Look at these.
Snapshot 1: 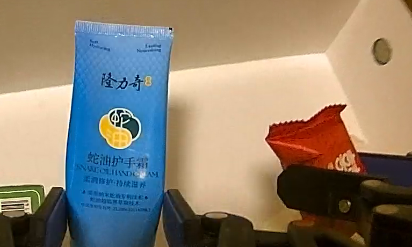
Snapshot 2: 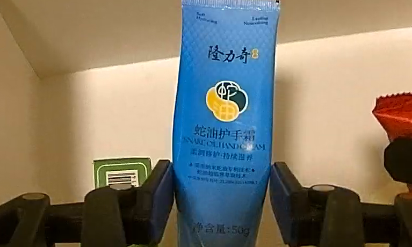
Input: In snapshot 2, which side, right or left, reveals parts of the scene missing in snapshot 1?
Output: Left
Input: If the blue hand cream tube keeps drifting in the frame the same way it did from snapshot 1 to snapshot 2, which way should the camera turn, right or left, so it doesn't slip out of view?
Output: Right
